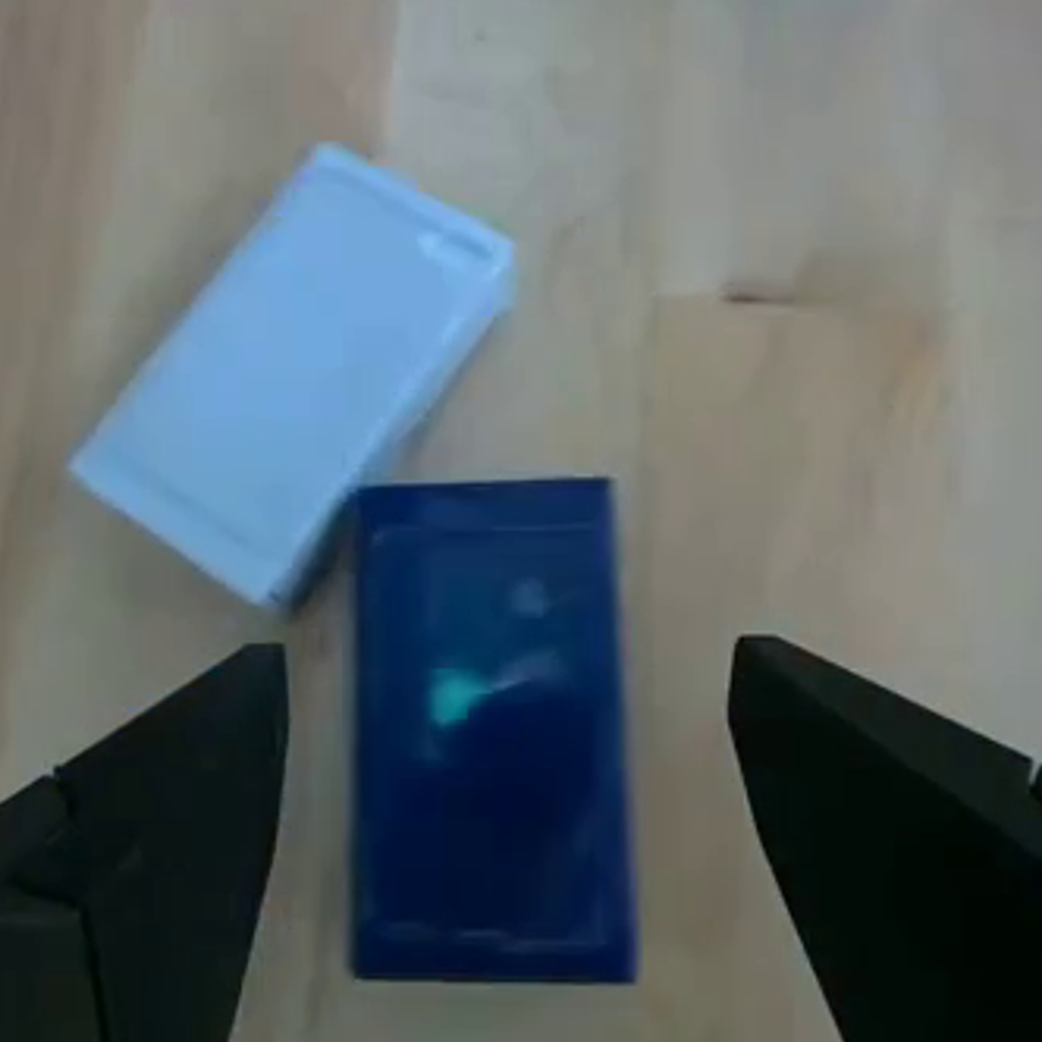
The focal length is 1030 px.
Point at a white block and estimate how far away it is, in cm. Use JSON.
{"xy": [321, 343], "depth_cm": 14.3}
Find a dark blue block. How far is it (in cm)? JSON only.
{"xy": [488, 814], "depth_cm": 12.4}
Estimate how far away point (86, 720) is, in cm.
14.7
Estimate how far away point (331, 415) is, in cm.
14.0
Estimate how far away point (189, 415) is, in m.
0.14
